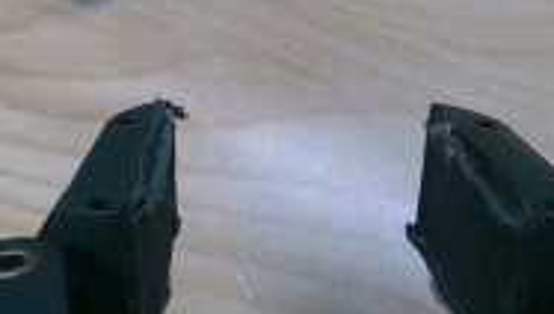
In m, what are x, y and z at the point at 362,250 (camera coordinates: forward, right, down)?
(0.139, 0.018, 0.020)

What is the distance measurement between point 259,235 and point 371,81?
48 millimetres

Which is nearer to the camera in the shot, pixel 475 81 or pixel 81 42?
pixel 475 81

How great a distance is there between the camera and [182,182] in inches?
6.07

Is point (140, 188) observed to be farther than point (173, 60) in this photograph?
No

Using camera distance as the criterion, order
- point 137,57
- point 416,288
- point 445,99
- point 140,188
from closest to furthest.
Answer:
1. point 140,188
2. point 416,288
3. point 445,99
4. point 137,57

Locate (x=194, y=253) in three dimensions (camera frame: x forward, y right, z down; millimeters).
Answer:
(145, -19, 21)

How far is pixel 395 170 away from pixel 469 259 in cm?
6.0

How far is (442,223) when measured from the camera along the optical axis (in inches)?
3.81

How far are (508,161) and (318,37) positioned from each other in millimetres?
92

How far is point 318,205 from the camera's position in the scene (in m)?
0.145

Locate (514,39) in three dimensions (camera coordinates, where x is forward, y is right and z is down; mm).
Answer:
(159, 58, -29)

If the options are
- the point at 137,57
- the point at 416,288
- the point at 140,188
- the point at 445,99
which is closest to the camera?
the point at 140,188

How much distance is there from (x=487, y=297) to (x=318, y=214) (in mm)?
63

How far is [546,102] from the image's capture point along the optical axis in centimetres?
14.9

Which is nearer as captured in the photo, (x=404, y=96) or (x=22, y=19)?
(x=404, y=96)

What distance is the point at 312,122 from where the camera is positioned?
0.157 meters

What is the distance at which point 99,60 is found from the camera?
0.584 feet

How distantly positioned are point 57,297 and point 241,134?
97 mm

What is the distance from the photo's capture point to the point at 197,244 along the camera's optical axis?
0.478 feet

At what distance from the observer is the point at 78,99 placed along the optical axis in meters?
0.172

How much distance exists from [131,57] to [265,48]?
0.124 ft

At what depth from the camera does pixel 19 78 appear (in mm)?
180
